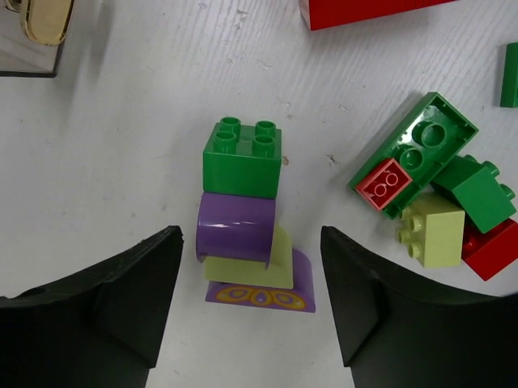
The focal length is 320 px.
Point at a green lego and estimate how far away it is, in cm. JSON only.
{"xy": [432, 133], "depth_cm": 16.6}
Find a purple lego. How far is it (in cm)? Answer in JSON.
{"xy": [235, 224], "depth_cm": 13.0}
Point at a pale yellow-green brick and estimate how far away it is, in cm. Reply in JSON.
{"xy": [223, 270], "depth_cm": 15.7}
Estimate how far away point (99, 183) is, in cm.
18.9
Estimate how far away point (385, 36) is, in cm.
16.0
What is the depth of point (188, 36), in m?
0.162
